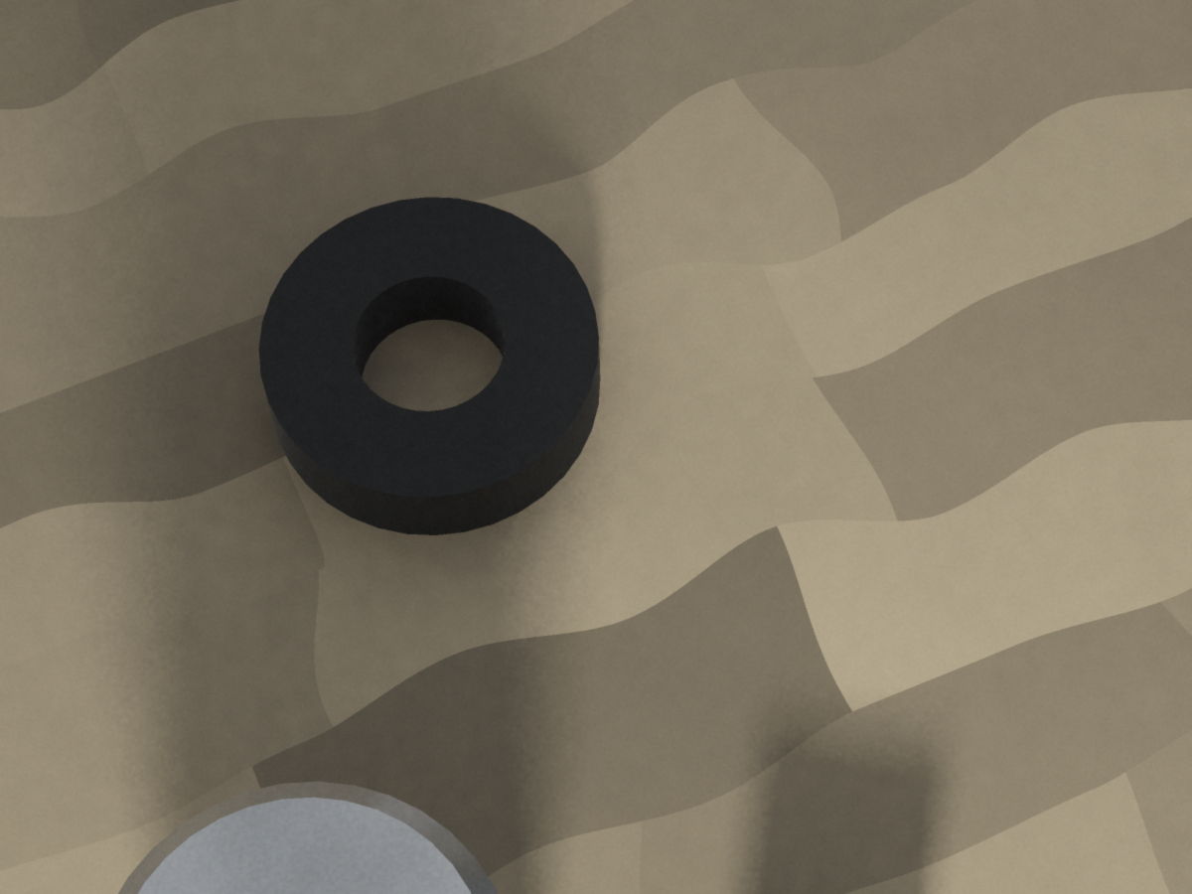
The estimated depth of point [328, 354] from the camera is twenty-three inches.
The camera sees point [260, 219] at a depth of twenty-five inches.
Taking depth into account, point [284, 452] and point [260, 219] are two inches apart.
